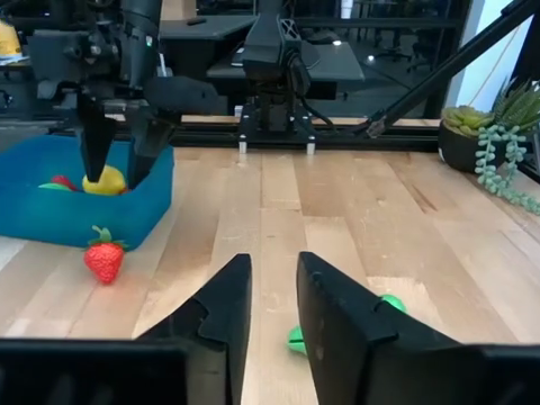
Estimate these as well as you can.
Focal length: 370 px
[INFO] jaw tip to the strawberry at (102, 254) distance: 23 cm
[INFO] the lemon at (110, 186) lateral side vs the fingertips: left
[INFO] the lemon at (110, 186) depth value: 40 cm
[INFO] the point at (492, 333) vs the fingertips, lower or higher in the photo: lower
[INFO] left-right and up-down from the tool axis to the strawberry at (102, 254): 13 cm left, 9 cm down
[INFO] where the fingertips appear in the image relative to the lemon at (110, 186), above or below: below
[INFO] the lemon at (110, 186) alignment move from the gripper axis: 16 cm left, 6 cm down
